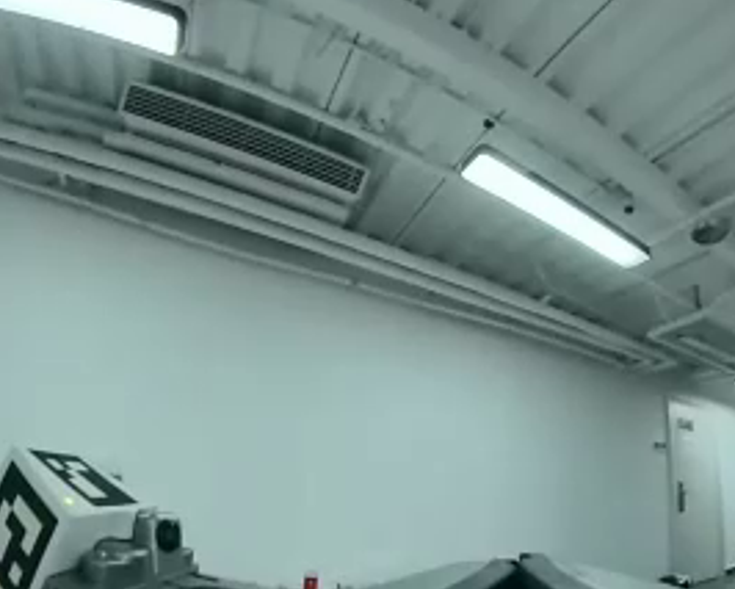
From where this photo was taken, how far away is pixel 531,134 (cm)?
~193.9 cm
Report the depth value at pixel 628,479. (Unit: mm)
~2964 mm
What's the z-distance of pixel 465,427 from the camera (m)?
~2.771 m
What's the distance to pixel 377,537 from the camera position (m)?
~2.324 m
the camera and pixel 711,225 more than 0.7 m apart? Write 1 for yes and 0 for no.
1
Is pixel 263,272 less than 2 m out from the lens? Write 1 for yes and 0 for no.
0
